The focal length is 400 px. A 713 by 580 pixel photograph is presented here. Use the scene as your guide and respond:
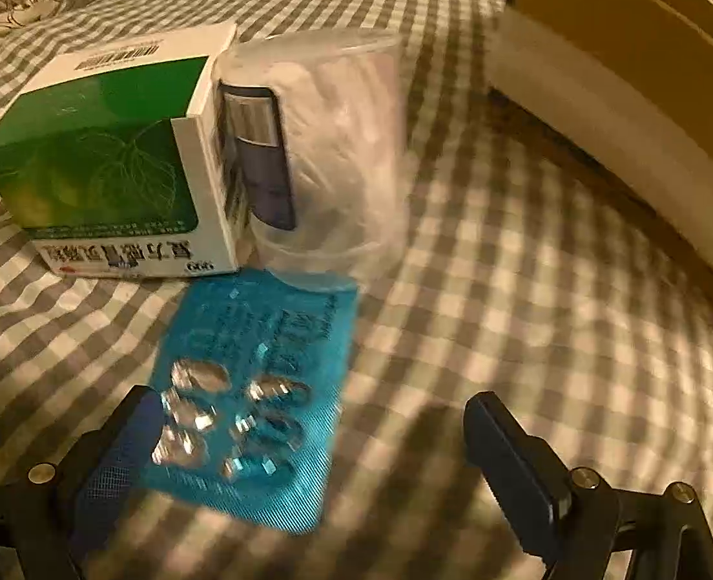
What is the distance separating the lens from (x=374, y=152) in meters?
0.119

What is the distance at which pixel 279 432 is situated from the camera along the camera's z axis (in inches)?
4.76

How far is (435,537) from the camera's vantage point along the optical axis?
10.0 centimetres

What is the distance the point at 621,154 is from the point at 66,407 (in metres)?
0.257

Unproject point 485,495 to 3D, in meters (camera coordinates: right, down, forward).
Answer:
(0.040, 0.062, 0.105)

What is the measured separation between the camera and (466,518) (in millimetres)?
102

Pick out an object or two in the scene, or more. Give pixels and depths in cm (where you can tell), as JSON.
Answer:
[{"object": "open cardboard box", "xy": [657, 105]}, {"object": "blue pill blister sheet", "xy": [250, 397], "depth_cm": 12.7}]

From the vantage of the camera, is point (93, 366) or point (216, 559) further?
point (93, 366)

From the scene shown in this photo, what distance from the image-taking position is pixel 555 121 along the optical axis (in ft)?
0.550

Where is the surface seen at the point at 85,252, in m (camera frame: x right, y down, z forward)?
(-0.107, -0.015, 0.132)

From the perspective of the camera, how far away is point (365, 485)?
112mm

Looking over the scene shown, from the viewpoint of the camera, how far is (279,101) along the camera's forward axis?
0.325 feet

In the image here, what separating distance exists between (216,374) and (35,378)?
0.247 feet

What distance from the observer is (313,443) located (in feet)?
0.390

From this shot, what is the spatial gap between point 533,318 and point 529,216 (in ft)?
0.171

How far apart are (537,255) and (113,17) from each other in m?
0.404

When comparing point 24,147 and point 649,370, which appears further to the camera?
point 649,370

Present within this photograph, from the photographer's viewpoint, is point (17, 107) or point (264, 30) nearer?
point (17, 107)
